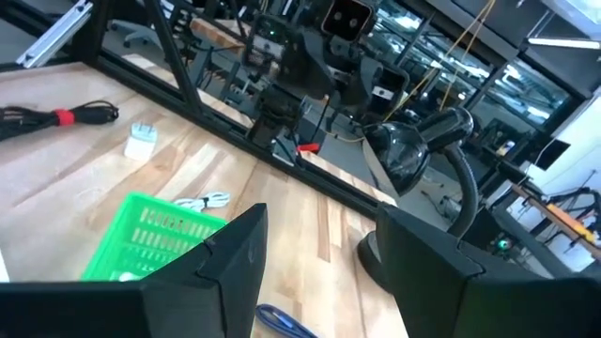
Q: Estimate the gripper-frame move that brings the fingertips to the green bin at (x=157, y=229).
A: 15.6 cm left, 11.3 cm down and 17.2 cm forward in the hand's frame.
